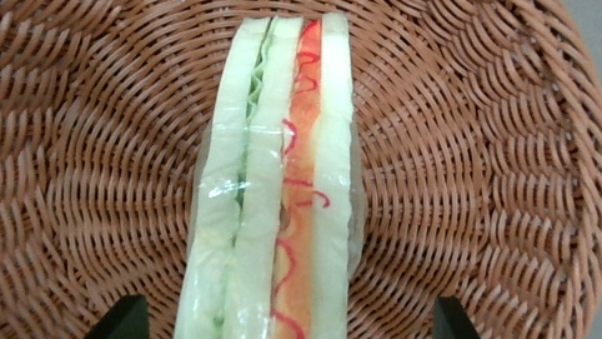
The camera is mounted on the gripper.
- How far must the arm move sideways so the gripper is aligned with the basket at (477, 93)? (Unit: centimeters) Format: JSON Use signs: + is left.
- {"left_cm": -8.1}
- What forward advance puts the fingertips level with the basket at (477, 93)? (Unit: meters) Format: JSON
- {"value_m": 0.073}
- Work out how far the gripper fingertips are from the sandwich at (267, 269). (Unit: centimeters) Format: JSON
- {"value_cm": 3.3}
